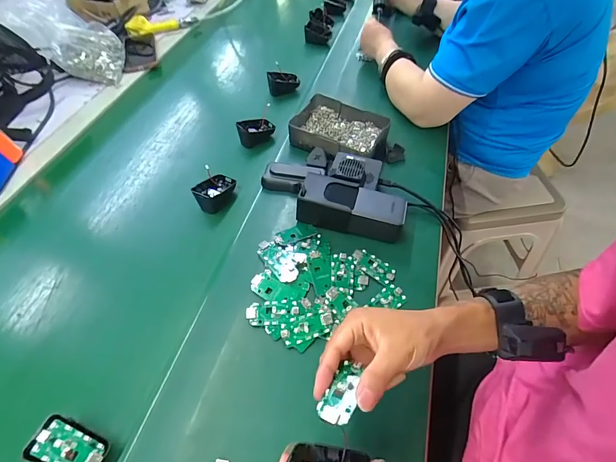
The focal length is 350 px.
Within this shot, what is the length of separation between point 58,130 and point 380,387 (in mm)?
779

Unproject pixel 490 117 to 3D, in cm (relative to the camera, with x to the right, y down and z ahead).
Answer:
(36.2, -22.6, 68.4)

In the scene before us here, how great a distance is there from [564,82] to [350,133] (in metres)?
0.396

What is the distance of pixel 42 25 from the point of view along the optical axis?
30.40 inches

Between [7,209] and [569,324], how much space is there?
86.1 centimetres

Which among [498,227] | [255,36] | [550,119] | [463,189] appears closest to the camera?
[550,119]

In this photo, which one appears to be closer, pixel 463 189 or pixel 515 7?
pixel 515 7

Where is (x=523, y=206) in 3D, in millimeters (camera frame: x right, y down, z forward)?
(550, -62, 882)

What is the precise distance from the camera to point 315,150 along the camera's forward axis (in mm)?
620

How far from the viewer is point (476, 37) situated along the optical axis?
55.6cm

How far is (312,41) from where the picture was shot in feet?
2.979

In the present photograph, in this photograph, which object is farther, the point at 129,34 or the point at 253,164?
the point at 129,34

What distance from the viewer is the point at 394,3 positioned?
2.922 feet

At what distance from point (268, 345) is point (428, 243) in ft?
0.900

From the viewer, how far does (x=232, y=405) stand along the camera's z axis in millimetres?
393

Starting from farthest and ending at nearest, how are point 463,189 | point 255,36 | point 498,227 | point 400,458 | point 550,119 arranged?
point 255,36, point 498,227, point 463,189, point 550,119, point 400,458

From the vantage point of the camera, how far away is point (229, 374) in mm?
413

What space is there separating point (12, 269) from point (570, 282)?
2.846ft

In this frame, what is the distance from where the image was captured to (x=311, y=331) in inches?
17.26

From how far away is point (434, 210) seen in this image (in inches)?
22.27

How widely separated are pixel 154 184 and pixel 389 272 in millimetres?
423

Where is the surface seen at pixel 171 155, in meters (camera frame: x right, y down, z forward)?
(-0.251, -0.140, 0.662)

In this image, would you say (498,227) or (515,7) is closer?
(515,7)
